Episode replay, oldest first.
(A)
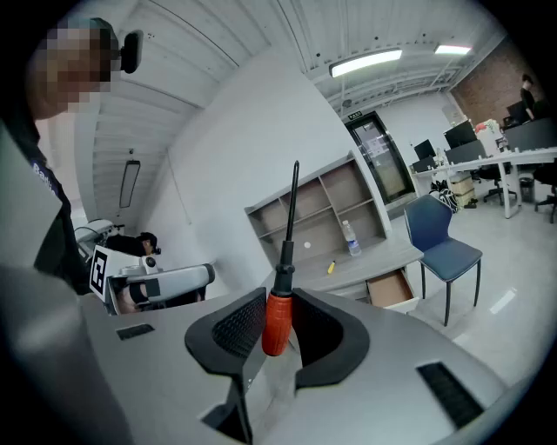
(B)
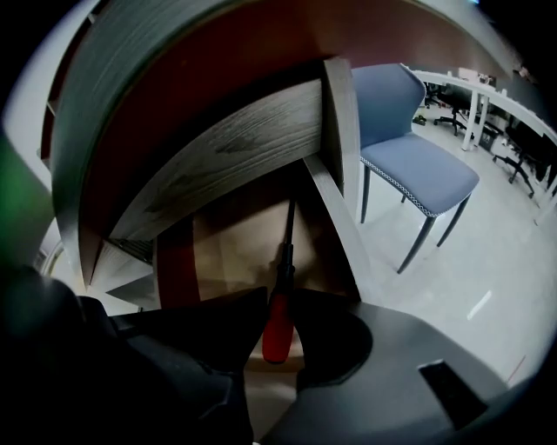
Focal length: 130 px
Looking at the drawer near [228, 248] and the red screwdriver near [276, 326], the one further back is the drawer.
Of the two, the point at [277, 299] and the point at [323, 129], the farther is the point at [277, 299].
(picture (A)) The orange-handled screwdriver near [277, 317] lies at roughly 95 millimeters from the camera.
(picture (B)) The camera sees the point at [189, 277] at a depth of 142 millimeters.
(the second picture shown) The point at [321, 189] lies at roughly 77 millimeters from the camera.
